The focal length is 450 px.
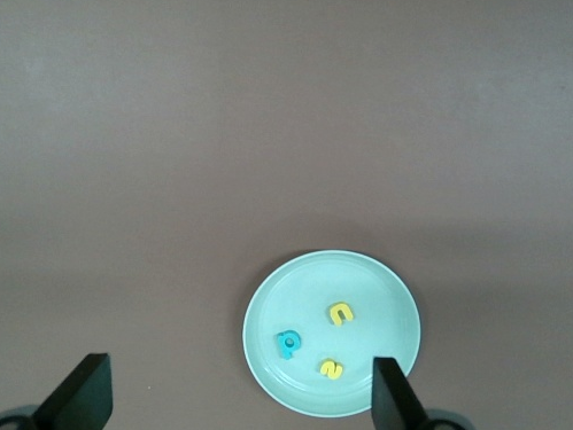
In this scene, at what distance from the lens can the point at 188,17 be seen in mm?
460

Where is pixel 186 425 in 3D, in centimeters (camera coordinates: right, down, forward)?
(-12.2, 25.7, 54.0)

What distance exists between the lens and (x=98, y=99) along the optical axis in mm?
471

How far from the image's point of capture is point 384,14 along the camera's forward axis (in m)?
0.47

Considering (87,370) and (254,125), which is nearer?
(87,370)

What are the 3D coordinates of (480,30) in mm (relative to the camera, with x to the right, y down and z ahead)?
(207, -197, 471)

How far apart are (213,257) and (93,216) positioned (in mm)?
142

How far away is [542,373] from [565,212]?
195 millimetres

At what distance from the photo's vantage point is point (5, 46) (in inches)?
18.07

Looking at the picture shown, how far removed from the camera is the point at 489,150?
49.3 cm

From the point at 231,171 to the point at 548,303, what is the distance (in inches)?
15.66

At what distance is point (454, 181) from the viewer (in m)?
0.50

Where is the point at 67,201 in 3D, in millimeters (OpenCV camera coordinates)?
(-246, -16, 489)

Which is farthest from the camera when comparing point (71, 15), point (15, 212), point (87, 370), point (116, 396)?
point (116, 396)

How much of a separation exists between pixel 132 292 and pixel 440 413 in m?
0.39

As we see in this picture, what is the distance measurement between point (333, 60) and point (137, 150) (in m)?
0.23

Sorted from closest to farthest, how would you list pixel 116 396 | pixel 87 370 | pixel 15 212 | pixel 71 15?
pixel 87 370 < pixel 71 15 < pixel 15 212 < pixel 116 396

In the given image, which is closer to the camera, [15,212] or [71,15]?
[71,15]

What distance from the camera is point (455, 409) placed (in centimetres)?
54.4

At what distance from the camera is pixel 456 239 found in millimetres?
509

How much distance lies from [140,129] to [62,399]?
0.40 m

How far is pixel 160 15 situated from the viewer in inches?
18.07

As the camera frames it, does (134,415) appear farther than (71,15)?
Yes
